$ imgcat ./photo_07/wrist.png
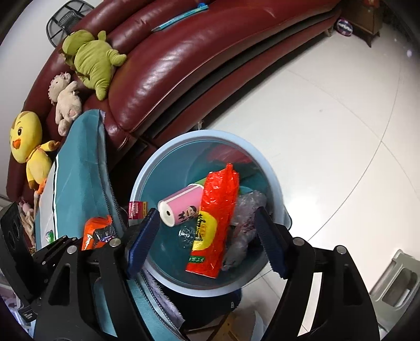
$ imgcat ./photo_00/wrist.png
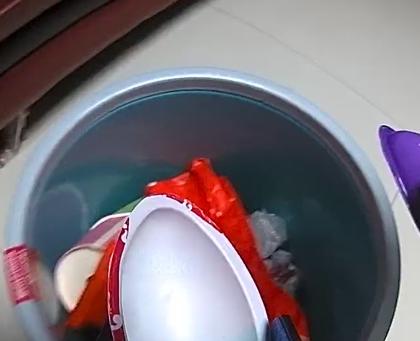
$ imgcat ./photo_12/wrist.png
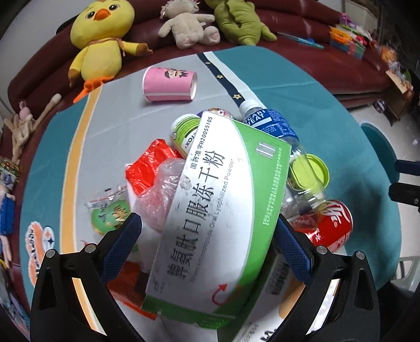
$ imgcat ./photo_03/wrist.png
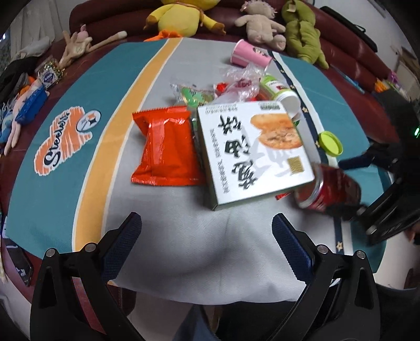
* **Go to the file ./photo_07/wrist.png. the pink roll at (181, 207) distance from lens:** 27.6 centimetres
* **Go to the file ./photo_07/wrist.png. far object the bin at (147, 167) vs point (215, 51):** Point (215, 51)
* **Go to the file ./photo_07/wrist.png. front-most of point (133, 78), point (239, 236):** Point (239, 236)
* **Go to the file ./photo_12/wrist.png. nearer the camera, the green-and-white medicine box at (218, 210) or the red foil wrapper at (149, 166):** The green-and-white medicine box
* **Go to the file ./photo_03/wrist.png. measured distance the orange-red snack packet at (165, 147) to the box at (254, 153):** 9.1 centimetres
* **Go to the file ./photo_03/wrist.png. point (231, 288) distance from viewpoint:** 13.6 centimetres
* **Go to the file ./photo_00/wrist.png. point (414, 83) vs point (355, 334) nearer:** Point (355, 334)
